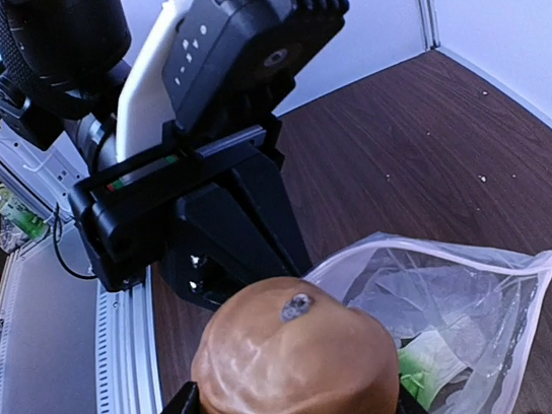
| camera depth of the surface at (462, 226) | 15.5 in |
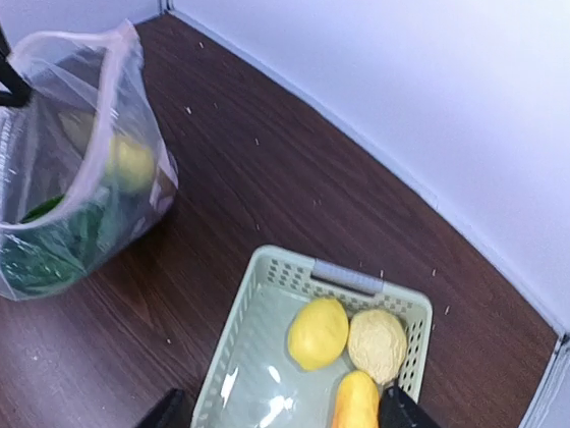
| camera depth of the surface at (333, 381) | 14.8 in |
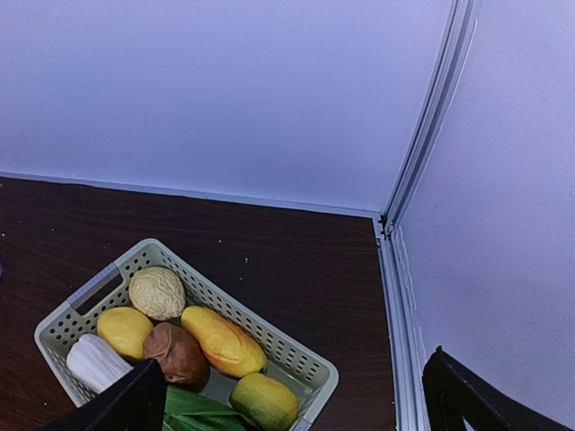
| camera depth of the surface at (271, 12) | 14.5 in |
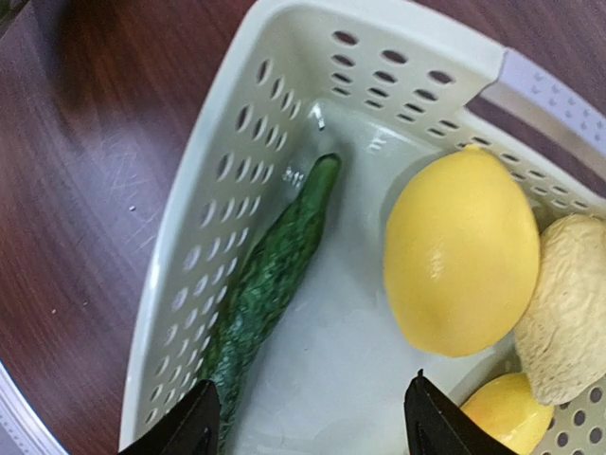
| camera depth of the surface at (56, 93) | 6.4 in |
